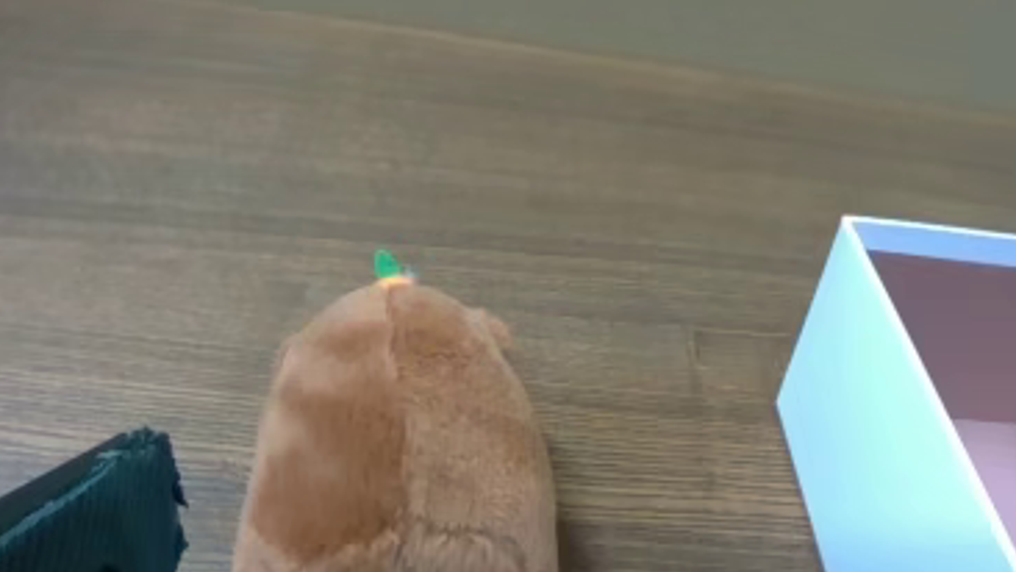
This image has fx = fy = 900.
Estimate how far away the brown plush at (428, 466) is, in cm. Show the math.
Real size ≈ 7.0 cm
Opposite edges: (256, 466), (548, 466)
Size in the image = 548 - 256 = 292 px
Depth = focal length * real size / size in the image = 900 * 7.0 / 292 = 21.6 cm
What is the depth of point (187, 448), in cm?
29.4
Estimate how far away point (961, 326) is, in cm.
34.0
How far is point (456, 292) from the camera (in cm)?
38.5
